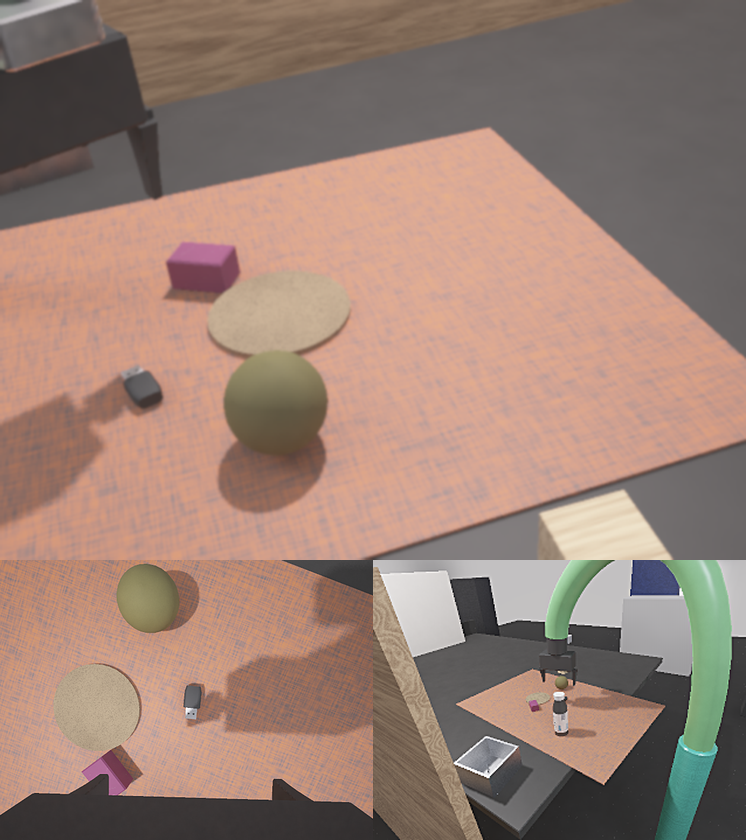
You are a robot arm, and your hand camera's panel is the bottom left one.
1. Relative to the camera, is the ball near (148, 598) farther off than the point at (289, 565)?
No.
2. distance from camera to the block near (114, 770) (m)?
It's about 0.208 meters away.
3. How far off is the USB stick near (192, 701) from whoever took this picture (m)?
About 0.210 meters from the camera.
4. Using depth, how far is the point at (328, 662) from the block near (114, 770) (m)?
roughly 0.253 meters
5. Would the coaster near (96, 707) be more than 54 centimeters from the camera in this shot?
No.
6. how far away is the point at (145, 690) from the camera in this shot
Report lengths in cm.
I'd say 22.2 centimeters.
